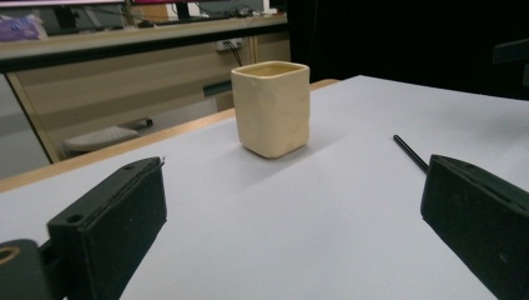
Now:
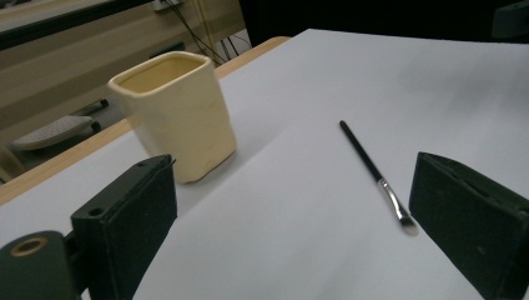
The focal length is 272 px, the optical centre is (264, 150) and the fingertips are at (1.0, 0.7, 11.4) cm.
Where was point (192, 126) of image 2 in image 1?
[287, 111]
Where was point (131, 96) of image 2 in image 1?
[255, 78]
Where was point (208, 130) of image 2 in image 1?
[296, 118]
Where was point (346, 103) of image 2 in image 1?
[397, 125]
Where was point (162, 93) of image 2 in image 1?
[278, 79]
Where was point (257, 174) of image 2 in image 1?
[326, 160]
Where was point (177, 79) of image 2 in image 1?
[288, 73]
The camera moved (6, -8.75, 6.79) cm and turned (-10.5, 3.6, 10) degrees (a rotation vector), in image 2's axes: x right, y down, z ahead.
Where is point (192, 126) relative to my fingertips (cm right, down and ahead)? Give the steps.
In image 1: (287, 111)
Lens distortion: small
Corrected for the turn = (287, 111) rotated by (10.5, -3.6, -10) degrees = (259, 56)
Shift in y = 56 - 126 = -70 px
Pixels from centre = 56 - 150 = -94 px
Depth = (focal length * move down - pixels from centre * move ahead) / shift = (272 * (-8.75) - (-94) * 6.79) / (-70) = (-2380 - (-638.26)) / (-70) = -1741.74 / (-70) = 24.9 cm
Right of the camera = (x - centre x) * depth / focal length = (192 - 264) * 24.9 / 272 = -6.6 cm
Down from the camera = (y - centre y) * depth / focal length = (126 - 150) * 24.9 / 272 = -2.2 cm
Offset = (right, down, depth) - fingertips = (-6.6, -2.2, 24.9) - (1.0, 0.7, 11.4) = (-7.6, -2.9, 13.5) cm
Would closing now pinch that exact spot? no
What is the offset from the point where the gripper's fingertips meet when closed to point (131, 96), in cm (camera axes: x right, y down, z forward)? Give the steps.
In image 1: (255, 78)
Lens distortion: small
Corrected for the turn = (255, 78) rotated by (10.5, -3.6, -10) degrees = (219, 25)
Shift in x = 219 - 131 = 88 px
Pixels from centre = 219 - 264 = -45 px
Depth = (focal length * move right - pixels from centre * move ahead) / shift = (272 * 6 - (-45) * 6.79) / 88 = (1632 - (-305.55)) / 88 = 1937.55 / 88 = 22.0 cm
Right of the camera: about -10.9 cm
Down from the camera: about -4.3 cm
Offset = (right, down, depth) - fingertips = (-10.9, -4.3, 22.0) - (1.0, 0.7, 11.4) = (-11.9, -5.0, 10.6) cm
Would closing now pinch that exact spot? no
